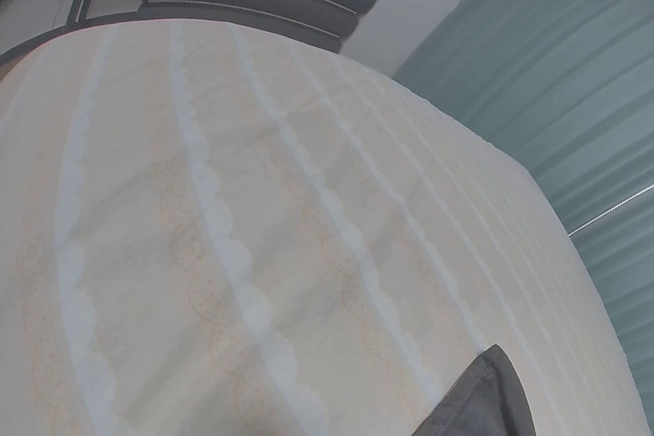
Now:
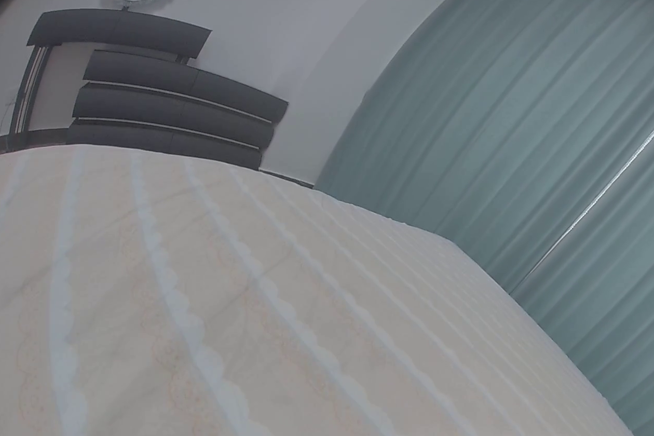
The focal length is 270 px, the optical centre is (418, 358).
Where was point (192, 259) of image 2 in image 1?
[379, 151]
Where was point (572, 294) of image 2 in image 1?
[624, 253]
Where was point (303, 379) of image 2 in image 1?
[460, 254]
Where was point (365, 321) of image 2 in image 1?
[483, 226]
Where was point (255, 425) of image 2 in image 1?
[443, 272]
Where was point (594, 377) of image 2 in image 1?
[620, 335]
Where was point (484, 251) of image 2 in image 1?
[553, 187]
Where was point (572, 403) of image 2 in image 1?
[598, 341]
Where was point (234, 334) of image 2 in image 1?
[422, 213]
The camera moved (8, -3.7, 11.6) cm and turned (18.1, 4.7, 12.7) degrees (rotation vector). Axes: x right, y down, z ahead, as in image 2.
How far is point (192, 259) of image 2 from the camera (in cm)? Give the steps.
Same point in image 1: (379, 151)
Lens distortion: too large to triangulate
Depth ~ 16.7 cm
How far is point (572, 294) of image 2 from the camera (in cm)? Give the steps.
Same point in image 1: (624, 253)
Lens distortion: too large to triangulate
Depth ~ 117.5 cm
